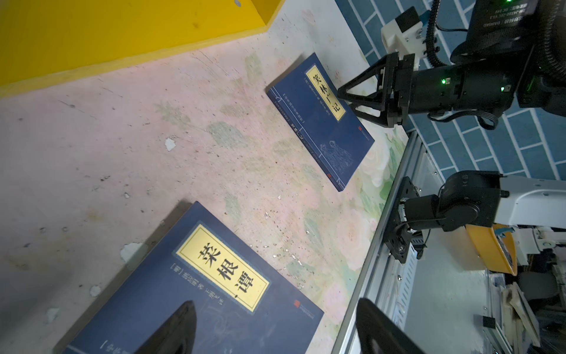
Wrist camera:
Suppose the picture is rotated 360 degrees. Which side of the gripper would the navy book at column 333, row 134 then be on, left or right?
right
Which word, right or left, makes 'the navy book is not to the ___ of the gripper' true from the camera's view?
left
